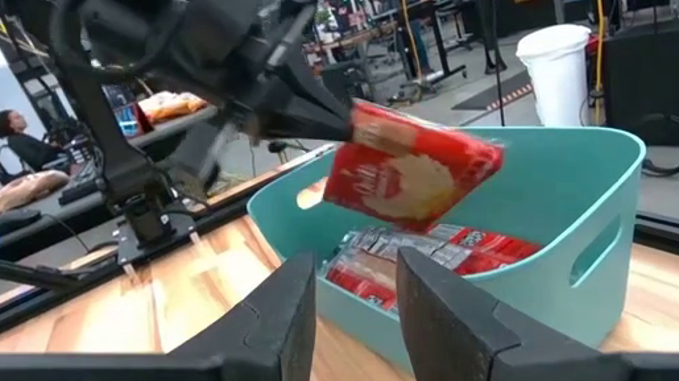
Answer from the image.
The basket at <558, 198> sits 10 in from the gripper's fingertips.
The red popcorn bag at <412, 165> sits 8 in from the gripper's fingertips.
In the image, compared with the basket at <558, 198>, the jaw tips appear lower.
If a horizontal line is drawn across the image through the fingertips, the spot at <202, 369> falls below it.
